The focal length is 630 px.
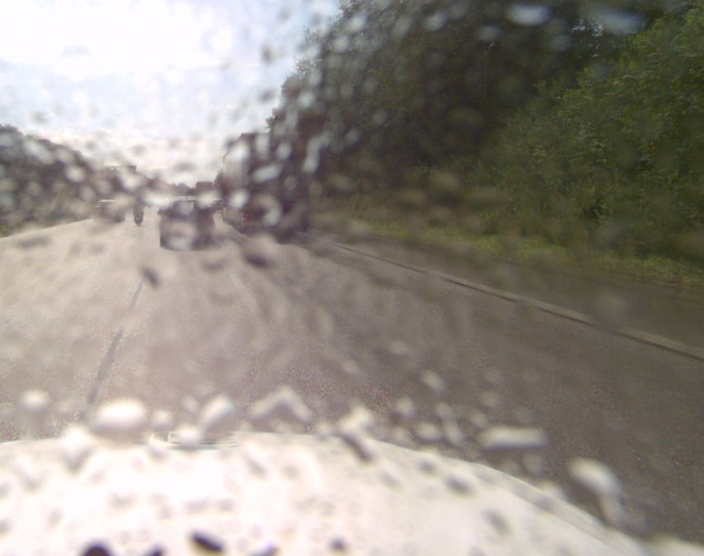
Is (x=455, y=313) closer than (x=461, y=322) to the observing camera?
No

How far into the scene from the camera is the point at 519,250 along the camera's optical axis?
17.5 metres

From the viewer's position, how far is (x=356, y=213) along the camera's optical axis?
41365 mm

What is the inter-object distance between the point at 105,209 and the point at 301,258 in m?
26.4

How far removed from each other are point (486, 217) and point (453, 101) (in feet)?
56.5

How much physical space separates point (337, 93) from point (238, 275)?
35.8m

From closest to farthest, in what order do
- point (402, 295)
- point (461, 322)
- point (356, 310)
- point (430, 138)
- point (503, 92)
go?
point (461, 322), point (356, 310), point (402, 295), point (503, 92), point (430, 138)

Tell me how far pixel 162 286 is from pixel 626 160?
42.1ft

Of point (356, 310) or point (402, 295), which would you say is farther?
point (402, 295)

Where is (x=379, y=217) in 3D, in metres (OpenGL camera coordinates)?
(1.25, 3.39, -36.67)

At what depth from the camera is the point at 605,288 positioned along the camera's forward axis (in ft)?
38.3

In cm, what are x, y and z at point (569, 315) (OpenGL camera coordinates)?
(252, -40, -897)

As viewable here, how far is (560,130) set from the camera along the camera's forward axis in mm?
21493

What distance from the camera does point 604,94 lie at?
2139 centimetres

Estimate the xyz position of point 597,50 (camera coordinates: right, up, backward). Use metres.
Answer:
(10.28, 10.04, -30.61)

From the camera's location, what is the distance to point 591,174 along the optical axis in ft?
66.3

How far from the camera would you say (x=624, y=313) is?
942 cm

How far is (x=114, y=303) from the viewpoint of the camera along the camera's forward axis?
8.75 m

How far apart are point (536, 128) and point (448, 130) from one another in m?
18.0

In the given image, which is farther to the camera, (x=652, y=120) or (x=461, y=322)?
(x=652, y=120)

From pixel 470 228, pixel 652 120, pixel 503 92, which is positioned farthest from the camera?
pixel 503 92

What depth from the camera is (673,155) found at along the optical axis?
55.1 ft

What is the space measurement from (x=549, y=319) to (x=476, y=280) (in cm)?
359
